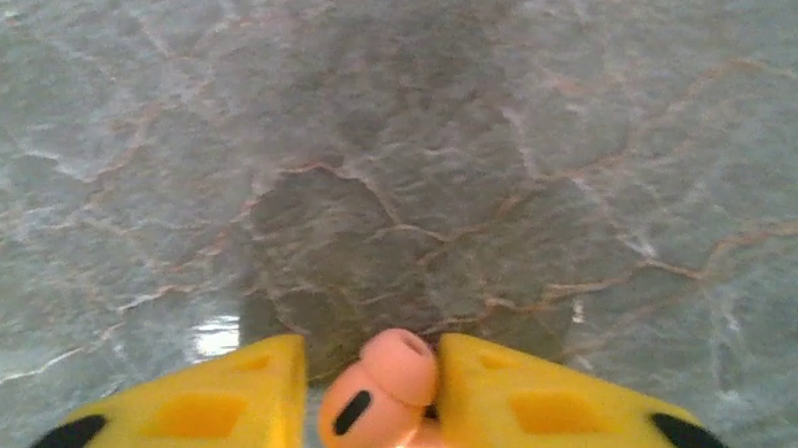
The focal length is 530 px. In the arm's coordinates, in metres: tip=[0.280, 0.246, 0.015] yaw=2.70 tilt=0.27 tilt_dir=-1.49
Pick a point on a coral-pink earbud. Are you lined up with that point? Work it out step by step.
Coral-pink earbud: pixel (373, 420)
Spot straight below the gripper: (376, 359)
Offset right in the image: about 0.001 m
Offset up in the image: about -0.004 m
Image right, in the arm's axes = (cos(yaw), sin(yaw)) = (cos(2.70), sin(2.70)) = (-0.904, 0.427)
Image up, in the arm's axes = (-sin(yaw), cos(yaw)) = (-0.427, -0.904)
Move = offset right * image right + offset up * image up = 0.001 * (-0.904, 0.427) + (-0.004) * (-0.427, -0.904) = (0.001, 0.004) m
New position = tip + move = (0.280, 0.246) + (0.001, 0.004) = (0.281, 0.250) m
Length of the move = sqrt(0.001^2 + 0.004^2) = 0.004 m
Lined up (within 0.02 m)? 0.004 < 0.02, so yes
